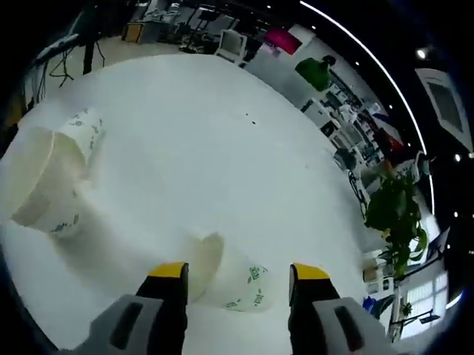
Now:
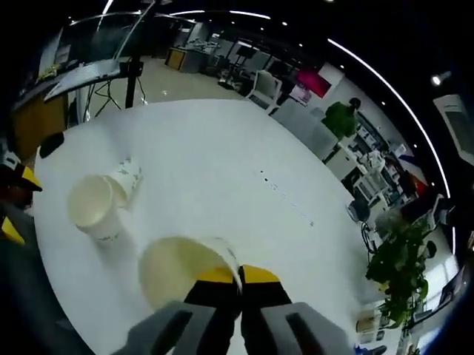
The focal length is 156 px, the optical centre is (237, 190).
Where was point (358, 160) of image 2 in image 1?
[331, 114]
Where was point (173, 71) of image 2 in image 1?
[131, 44]
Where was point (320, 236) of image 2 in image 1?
[316, 181]
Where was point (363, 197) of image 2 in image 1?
[338, 150]
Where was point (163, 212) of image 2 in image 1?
[134, 169]
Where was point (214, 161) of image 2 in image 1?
[190, 106]
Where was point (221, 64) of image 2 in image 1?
[181, 31]
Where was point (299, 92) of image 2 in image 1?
[267, 50]
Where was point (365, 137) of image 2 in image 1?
[337, 93]
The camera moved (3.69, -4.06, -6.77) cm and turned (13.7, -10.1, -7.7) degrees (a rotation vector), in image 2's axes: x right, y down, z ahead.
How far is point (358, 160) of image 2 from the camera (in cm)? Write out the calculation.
Match in image 1: (331, 114)
Lens distortion: too large to triangulate
Depth by eye ≈ 221.7 cm
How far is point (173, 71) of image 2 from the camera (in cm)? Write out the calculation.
Match in image 1: (131, 44)
Lens distortion: too large to triangulate
Depth by eye ≈ 305.2 cm
